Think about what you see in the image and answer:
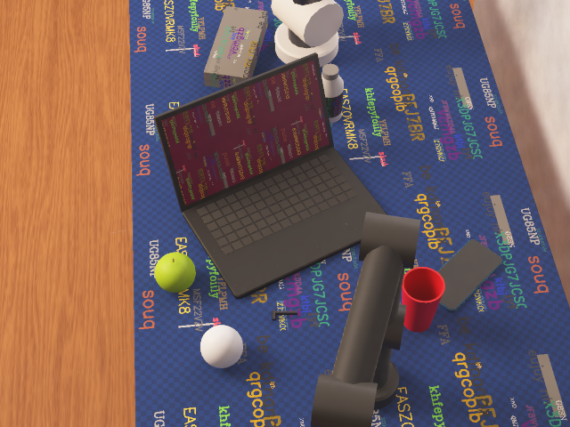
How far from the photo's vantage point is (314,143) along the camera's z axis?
1839 millimetres

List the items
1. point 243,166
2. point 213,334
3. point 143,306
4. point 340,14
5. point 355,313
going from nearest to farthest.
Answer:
point 355,313
point 213,334
point 143,306
point 243,166
point 340,14

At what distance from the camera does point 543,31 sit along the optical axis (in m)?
1.935

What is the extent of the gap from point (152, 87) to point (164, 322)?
1.770 ft

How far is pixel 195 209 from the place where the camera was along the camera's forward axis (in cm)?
177.3

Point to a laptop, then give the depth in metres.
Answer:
[264,177], 1.818 metres

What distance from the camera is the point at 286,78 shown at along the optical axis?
175.0cm

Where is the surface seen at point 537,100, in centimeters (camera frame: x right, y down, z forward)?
(50.1, -22.3, 200.7)

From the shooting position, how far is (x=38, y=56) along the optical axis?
3.106 m

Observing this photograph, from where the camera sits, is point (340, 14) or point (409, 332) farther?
point (340, 14)

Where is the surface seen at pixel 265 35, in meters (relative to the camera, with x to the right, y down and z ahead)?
(-0.039, -0.364, 2.065)

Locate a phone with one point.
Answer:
(467, 273)

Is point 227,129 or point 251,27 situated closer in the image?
point 227,129

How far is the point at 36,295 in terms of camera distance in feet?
8.426

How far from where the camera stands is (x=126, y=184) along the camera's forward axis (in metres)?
2.791

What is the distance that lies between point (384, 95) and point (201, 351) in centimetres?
67.2

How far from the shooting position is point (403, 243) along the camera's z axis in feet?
4.126

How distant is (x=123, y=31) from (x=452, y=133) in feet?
5.168

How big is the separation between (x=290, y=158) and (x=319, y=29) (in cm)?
28.1
